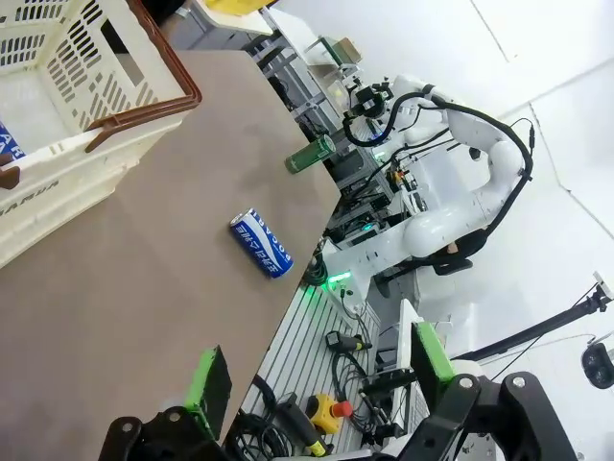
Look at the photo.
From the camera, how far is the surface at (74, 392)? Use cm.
29.2 cm

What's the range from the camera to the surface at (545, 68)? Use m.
3.085 m

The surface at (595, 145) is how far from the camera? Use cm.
336.0 cm

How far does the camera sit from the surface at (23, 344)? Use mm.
263 mm

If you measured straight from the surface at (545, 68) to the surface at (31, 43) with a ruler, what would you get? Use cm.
465.2 cm

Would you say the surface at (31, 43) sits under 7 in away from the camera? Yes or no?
no

